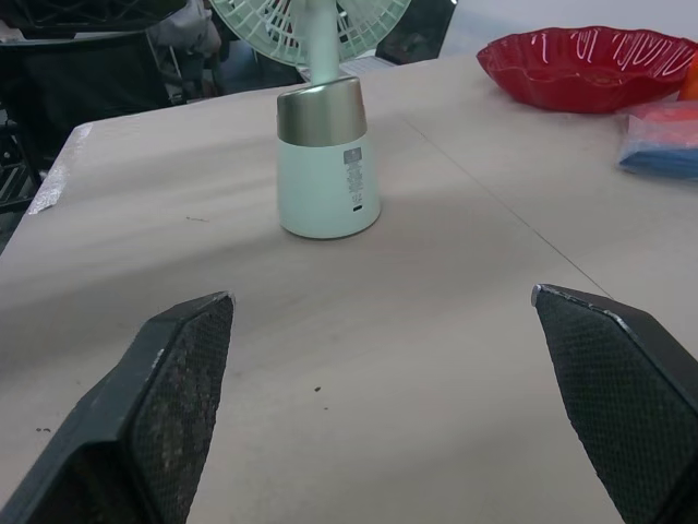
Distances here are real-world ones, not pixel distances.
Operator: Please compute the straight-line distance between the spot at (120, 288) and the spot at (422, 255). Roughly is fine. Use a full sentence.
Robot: The Euclidean distance from the spot at (120, 288) to the spot at (422, 255) measures 207 mm.
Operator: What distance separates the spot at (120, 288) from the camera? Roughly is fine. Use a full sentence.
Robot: The depth of the spot at (120, 288) is 290 mm.
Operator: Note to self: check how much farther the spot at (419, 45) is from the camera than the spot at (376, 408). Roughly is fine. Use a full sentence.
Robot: From the viewpoint, the spot at (419, 45) is farther than the spot at (376, 408) by approximately 755 mm.
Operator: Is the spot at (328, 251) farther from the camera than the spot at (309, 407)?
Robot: yep
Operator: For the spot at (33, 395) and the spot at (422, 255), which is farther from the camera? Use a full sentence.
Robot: Given the spot at (33, 395) and the spot at (422, 255), the farther one from the lens is the spot at (422, 255).
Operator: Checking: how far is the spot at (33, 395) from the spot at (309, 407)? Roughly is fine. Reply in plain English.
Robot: Straight-line distance, the spot at (33, 395) to the spot at (309, 407): 148 mm.
